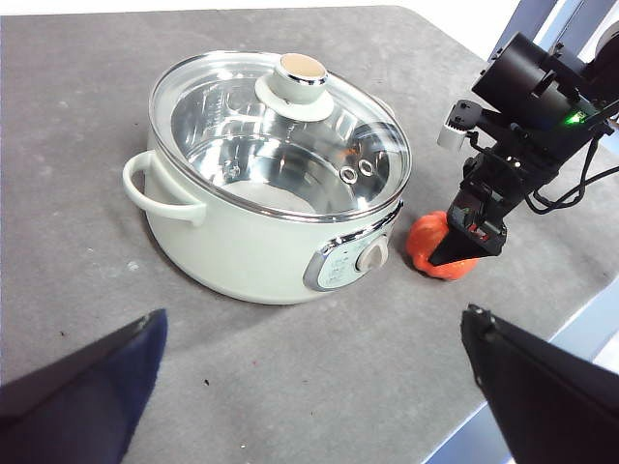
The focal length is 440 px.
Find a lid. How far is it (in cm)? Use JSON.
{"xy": [274, 159], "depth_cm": 50.3}
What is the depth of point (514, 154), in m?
0.395
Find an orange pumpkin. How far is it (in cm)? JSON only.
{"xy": [428, 229], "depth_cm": 48.9}
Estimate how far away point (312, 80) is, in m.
0.355
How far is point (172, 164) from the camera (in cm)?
34.6
